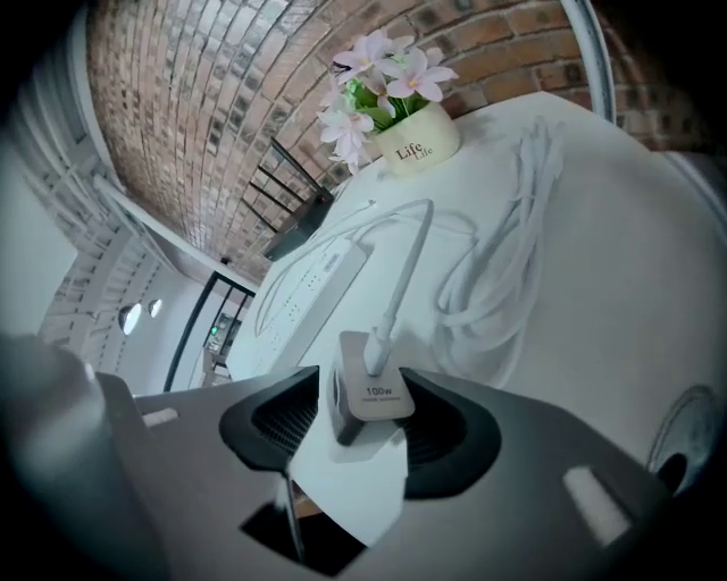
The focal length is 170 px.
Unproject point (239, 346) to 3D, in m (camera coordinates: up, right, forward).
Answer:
(-0.155, -0.315, 0.371)

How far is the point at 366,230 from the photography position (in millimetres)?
232

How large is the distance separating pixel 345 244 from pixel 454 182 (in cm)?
14.4

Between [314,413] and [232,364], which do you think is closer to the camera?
[314,413]

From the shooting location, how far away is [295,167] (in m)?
0.330

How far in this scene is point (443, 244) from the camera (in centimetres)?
13.6

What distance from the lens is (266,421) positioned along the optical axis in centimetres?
5.0

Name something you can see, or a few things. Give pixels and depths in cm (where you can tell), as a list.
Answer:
- white charger (370, 397)
- white power strip (312, 284): 19.5 cm

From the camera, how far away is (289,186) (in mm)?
536

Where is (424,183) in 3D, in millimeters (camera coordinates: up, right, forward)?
(135, 81, 198)

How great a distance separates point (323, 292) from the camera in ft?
0.591

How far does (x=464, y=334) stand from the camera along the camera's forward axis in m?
0.092

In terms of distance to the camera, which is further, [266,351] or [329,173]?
[329,173]

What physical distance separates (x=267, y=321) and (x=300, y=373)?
28.1 centimetres

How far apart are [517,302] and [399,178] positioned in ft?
0.834

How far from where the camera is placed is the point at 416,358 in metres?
0.107

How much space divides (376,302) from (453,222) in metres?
0.101

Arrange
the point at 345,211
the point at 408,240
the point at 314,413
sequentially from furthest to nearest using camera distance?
the point at 345,211
the point at 408,240
the point at 314,413
